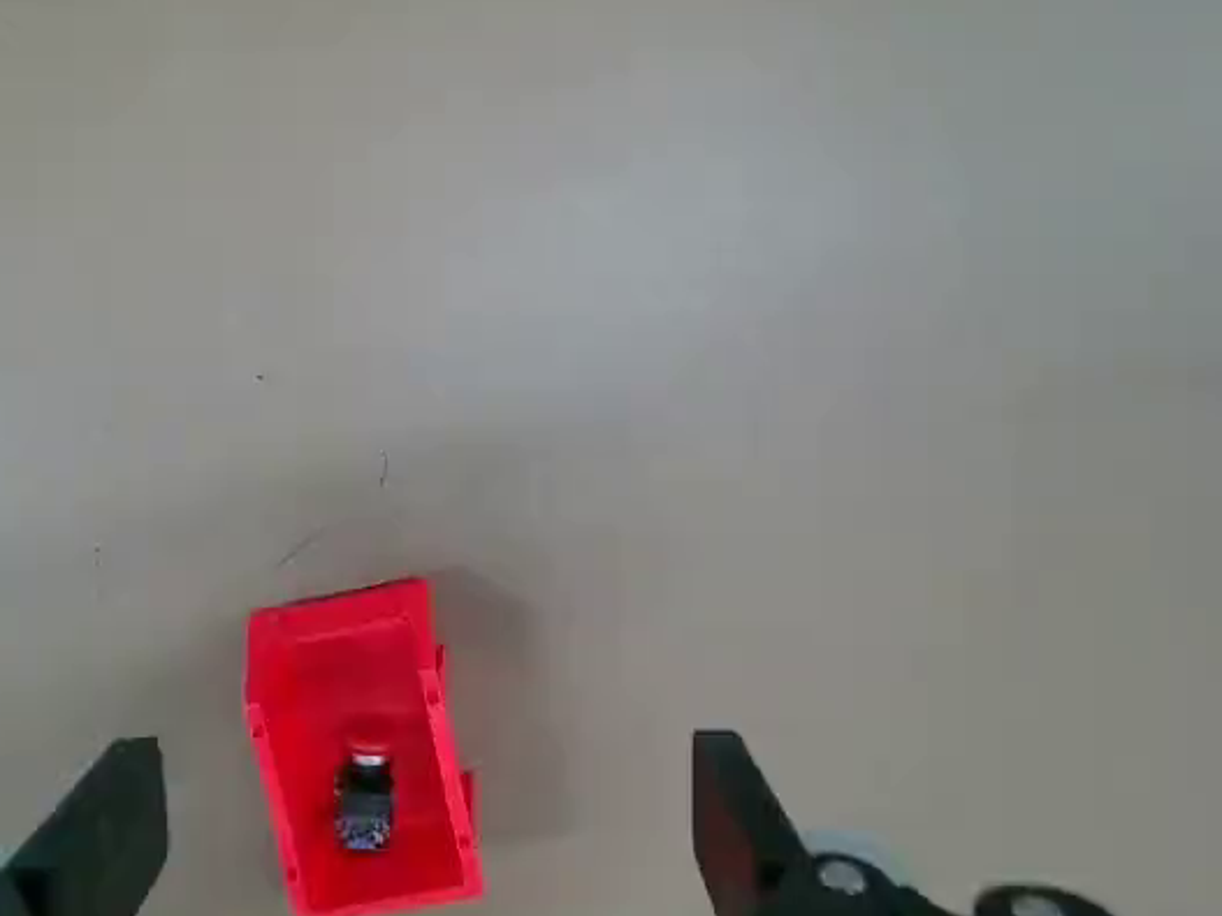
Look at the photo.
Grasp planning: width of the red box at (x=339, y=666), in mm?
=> 112 mm
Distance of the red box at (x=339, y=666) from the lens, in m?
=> 0.576 m
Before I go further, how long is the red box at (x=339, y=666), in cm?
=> 18.6 cm
